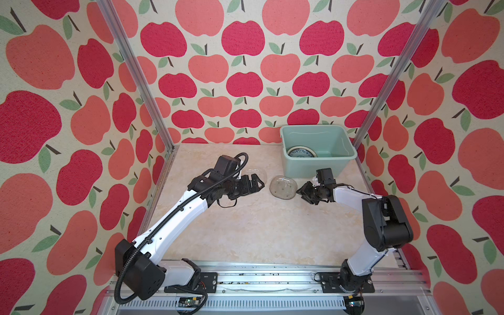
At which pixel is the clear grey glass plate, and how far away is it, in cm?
(282, 187), 104.7 cm
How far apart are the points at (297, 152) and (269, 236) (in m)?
0.513
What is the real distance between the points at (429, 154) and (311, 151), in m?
0.512
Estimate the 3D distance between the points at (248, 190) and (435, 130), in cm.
73.0
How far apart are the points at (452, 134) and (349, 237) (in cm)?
54.0
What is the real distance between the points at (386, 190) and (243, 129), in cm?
83.6
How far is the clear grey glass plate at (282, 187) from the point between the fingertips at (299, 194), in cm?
10.6
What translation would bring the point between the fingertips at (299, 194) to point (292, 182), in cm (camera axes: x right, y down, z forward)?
-1.7, -5.3, 7.1
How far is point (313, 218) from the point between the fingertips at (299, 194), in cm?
13.1
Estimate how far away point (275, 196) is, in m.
0.988
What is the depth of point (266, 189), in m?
1.033
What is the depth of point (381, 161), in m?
0.998
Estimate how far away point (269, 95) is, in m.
1.019
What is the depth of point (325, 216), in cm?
93.6
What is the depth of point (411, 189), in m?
0.814
